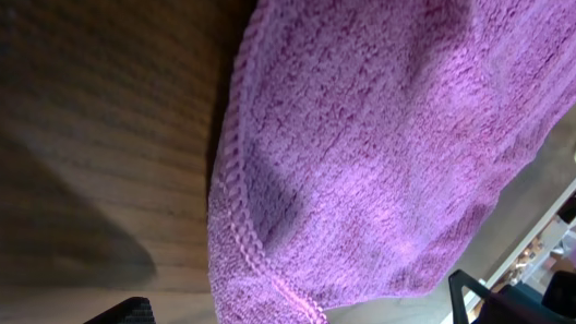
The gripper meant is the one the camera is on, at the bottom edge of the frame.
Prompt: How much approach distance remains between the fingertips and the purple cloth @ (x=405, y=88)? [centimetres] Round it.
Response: That'd be 6 centimeters.

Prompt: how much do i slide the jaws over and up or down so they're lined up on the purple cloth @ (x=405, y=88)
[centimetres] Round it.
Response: Correction is 3 centimeters to the right and 5 centimeters up.

